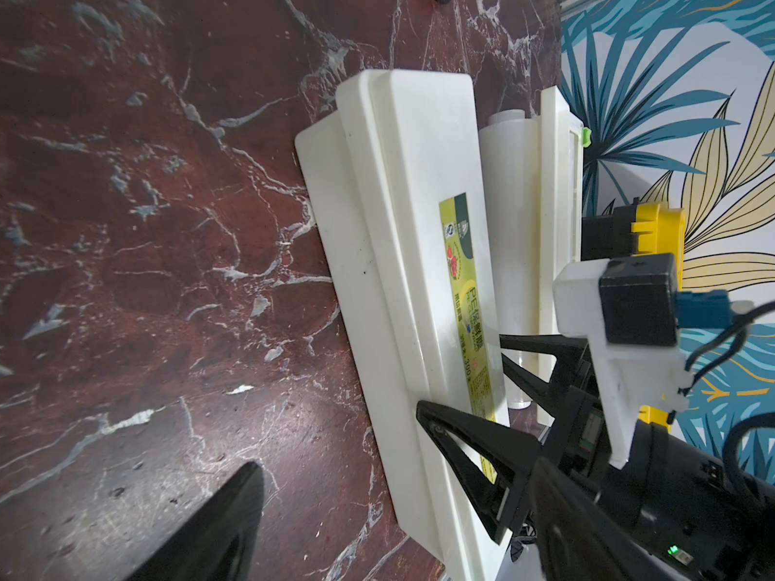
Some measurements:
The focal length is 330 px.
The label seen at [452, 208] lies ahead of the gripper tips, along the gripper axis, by 13.7 centimeters.
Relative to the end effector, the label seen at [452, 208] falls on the right.
